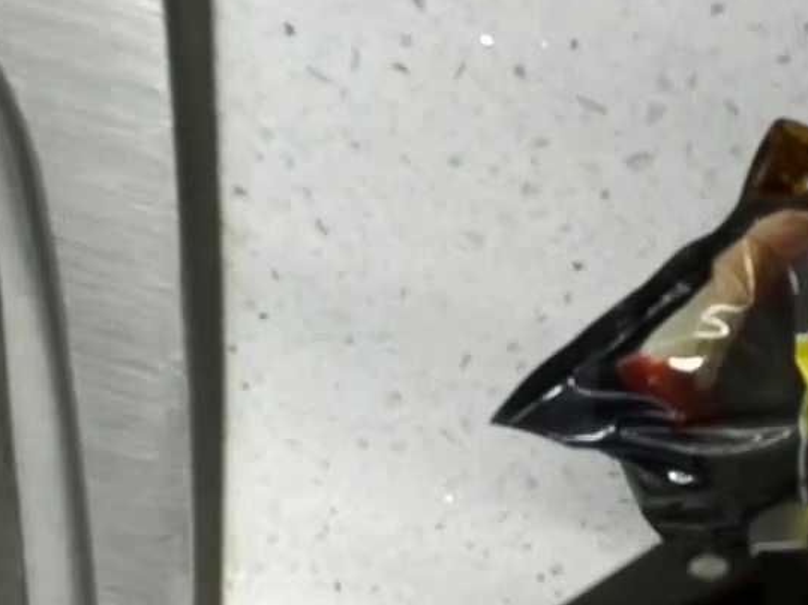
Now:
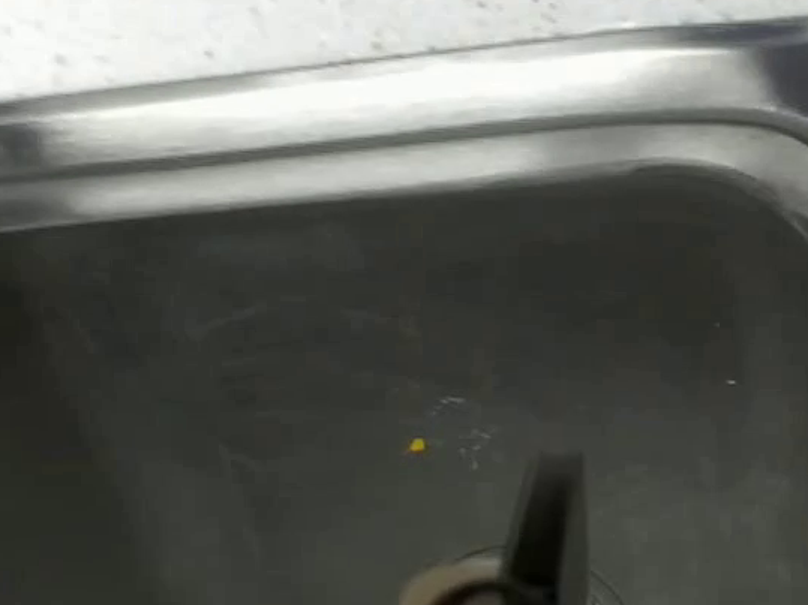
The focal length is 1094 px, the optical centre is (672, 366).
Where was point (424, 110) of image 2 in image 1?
out of view
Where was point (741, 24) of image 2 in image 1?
out of view
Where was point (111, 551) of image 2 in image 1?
out of view
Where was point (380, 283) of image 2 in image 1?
out of view
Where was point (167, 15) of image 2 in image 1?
out of view
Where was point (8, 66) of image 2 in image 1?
out of view
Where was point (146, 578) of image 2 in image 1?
out of view
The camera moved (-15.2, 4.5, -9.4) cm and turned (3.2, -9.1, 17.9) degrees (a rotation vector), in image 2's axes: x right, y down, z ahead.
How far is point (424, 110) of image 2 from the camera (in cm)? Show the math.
Same point in image 1: out of view, so can't triangulate
Depth by eye ~ 30.8 cm
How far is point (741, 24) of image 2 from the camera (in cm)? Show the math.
Same point in image 1: out of view, so can't triangulate
Depth by eye ~ 29.0 cm
